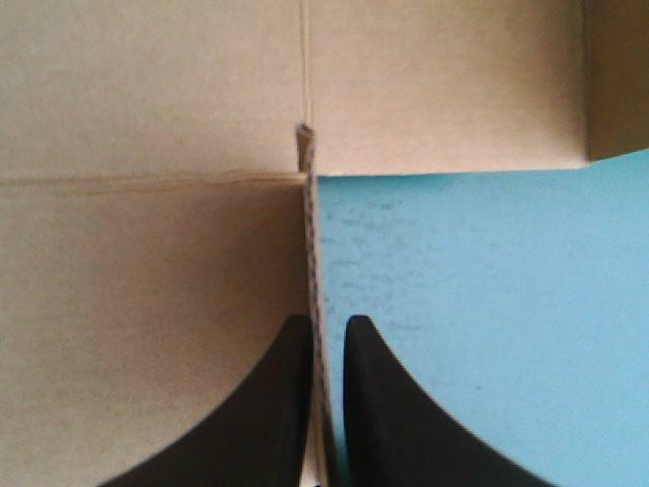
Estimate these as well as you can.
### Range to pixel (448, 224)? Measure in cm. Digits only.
21.5

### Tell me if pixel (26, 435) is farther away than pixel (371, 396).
Yes

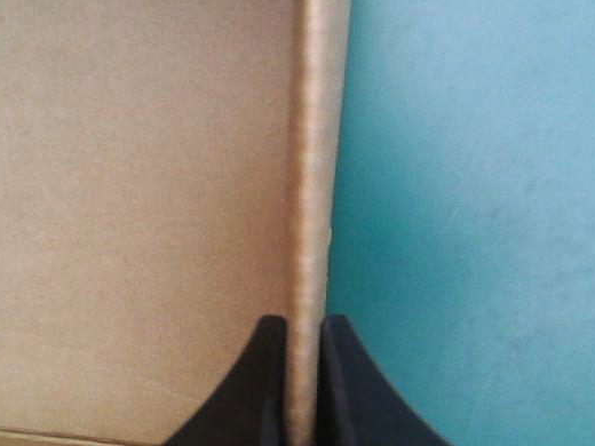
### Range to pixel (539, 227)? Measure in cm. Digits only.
18.3

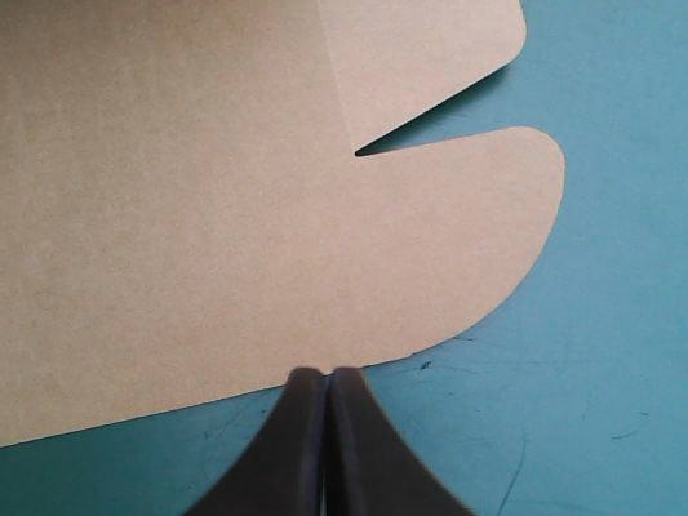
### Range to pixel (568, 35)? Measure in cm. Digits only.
33.8

